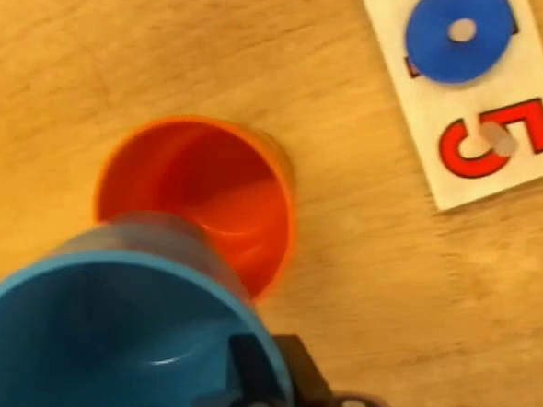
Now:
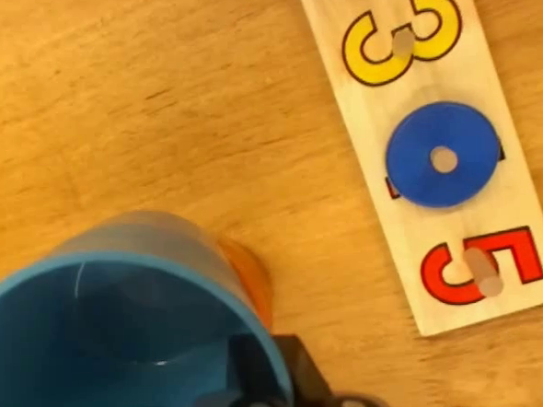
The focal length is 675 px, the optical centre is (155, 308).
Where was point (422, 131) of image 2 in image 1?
[440, 8]
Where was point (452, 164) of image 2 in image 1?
[470, 34]
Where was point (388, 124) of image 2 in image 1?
[408, 4]
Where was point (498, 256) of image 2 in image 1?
[512, 128]
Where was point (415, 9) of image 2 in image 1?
out of view
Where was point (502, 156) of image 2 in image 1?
[516, 30]
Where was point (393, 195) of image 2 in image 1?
[412, 74]
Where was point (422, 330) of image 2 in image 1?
[440, 205]
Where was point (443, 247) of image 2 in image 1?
[459, 122]
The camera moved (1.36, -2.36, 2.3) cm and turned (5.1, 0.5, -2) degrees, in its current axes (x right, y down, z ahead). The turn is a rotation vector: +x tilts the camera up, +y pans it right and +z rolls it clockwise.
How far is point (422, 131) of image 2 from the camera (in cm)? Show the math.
In image 1: (440, 8)
Lens distortion: small
Without the rotation = (440, 8) rotated by (-5.1, -0.5, 2) degrees = (433, 88)
Disparity in y = 88 - 131 = -43 px
Pixels from centre = 88 - 308 = -220 px
Depth = (focal length * move down - pixels from centre * move ahead) / disparity = (675 * (-2.36) - (-220) * 2.3) / (-43) = (-1593 - (-506)) / (-43) = -1087 / (-43) = 25.3 cm
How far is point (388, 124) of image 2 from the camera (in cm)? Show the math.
In image 1: (408, 4)
Lens distortion: small
Without the rotation = (408, 4) rotated by (-5.1, -0.5, 2) degrees = (402, 83)
Disparity in y = 83 - 124 = -41 px
Pixels from centre = 83 - 308 = -225 px
Depth = (focal length * move down - pixels from centre * move ahead) / disparity = (675 * (-2.36) - (-225) * 2.3) / (-41) = (-1593 - (-517.5)) / (-41) = -1075.5 / (-41) = 26.2 cm
